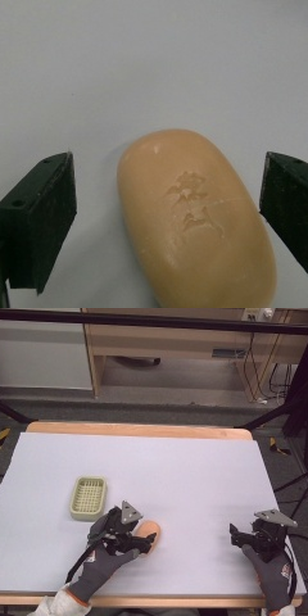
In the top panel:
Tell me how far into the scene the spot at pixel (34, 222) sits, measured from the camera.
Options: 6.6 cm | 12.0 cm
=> 6.6 cm
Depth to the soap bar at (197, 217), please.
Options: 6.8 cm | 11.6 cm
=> 11.6 cm
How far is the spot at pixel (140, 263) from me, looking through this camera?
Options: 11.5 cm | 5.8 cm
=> 11.5 cm
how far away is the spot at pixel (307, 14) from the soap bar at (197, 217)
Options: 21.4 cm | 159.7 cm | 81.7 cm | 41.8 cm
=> 21.4 cm
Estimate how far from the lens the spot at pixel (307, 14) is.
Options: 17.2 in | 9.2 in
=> 9.2 in
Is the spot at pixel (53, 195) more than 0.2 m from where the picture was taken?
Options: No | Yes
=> No
